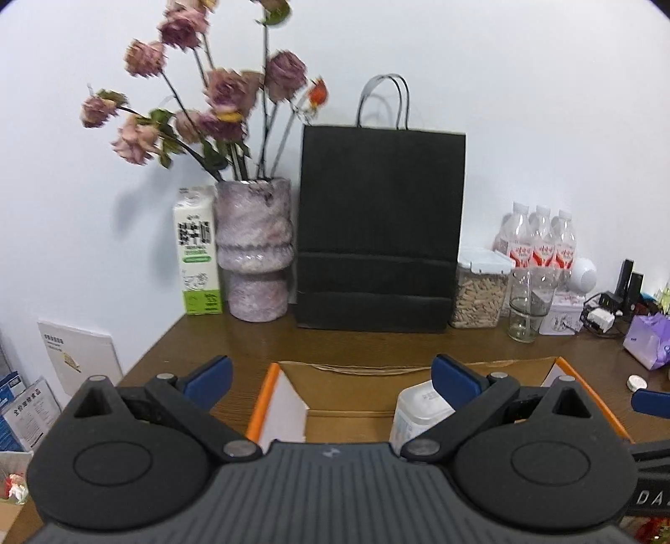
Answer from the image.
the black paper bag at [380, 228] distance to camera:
476 mm
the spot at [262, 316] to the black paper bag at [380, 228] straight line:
252 mm
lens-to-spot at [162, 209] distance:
599 mm
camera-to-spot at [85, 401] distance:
67 mm
